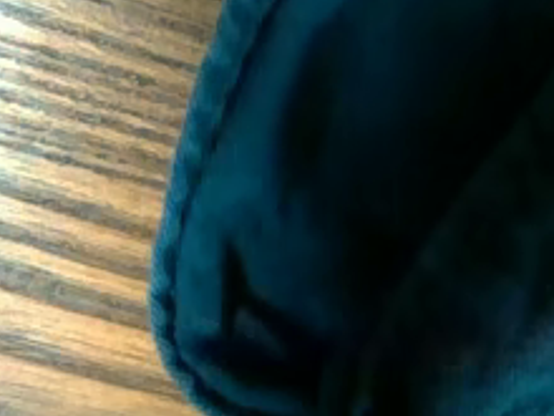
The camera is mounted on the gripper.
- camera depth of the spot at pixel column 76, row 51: 2.9 inches
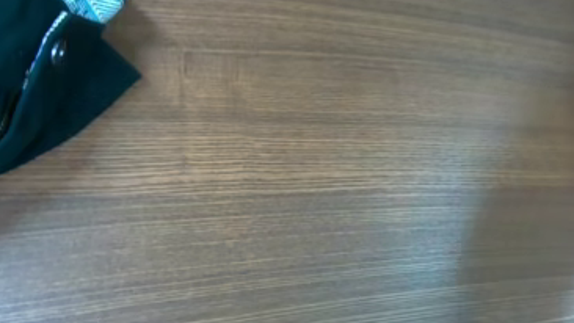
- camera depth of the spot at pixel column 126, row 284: 12.8 inches
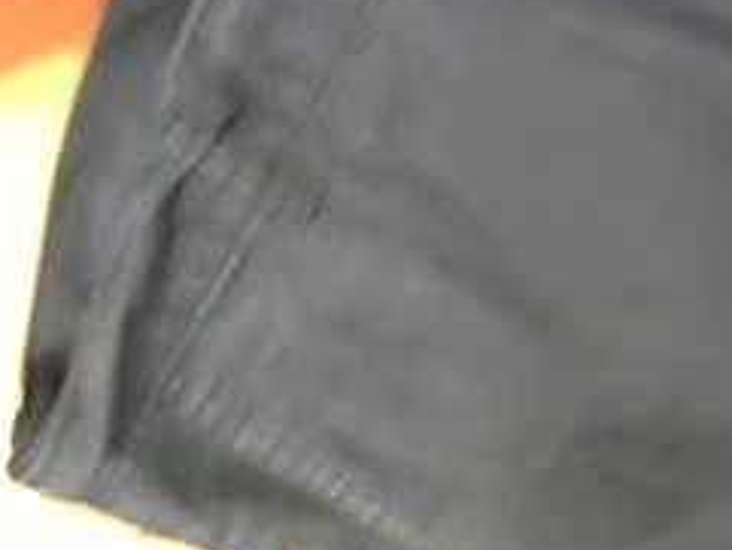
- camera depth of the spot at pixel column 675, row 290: 11.5 inches
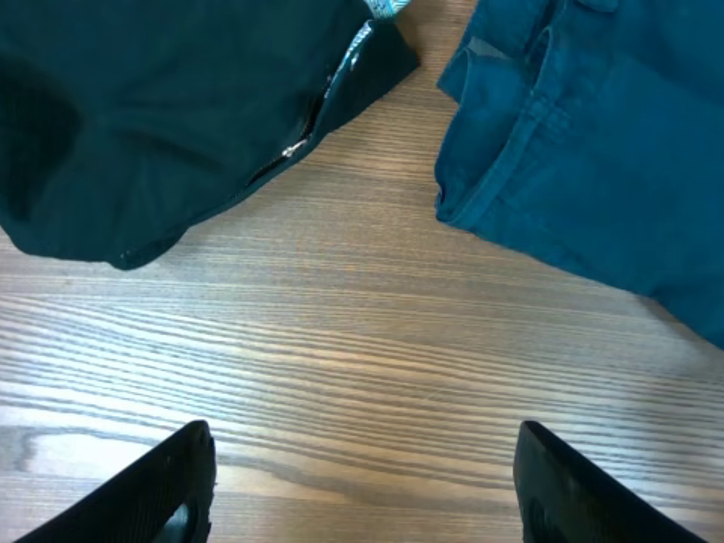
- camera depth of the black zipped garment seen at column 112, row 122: 10.5 inches
